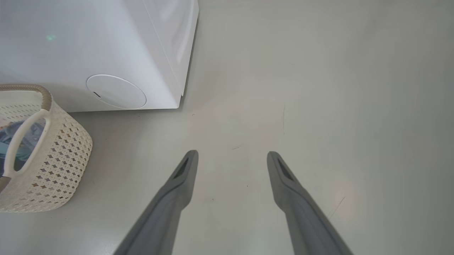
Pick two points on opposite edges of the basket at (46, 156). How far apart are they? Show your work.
True size ≈ 20.7 cm
Edges: (46, 89), (46, 210)
Size in pixels = 210 - 89 = 121 px
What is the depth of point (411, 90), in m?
0.377
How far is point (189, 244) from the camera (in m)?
0.276
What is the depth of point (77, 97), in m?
0.351
